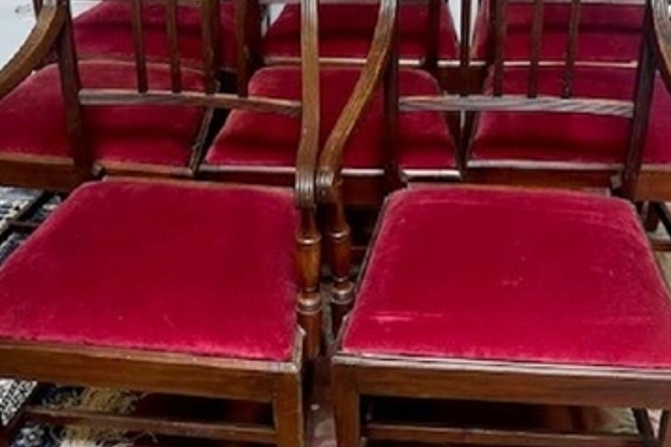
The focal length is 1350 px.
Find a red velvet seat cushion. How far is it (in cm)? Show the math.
Position in the image: (515, 284)
Edge pixels: (369, 269), (670, 295)
Apparent size = sqrt((670 - 369)**2 + (295 - 269)**2) = 302 px
Physical size ~ 40.9 cm
Depth = focal length * physical size / apparent size = 1350 * 40.9 / 302 = 182.8 cm
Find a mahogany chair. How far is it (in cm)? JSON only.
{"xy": [158, 239], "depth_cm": 192.3}
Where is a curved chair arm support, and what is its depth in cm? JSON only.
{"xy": [311, 68], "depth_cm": 193.4}
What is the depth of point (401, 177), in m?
2.142
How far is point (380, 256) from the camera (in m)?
1.902
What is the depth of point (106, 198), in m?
2.023
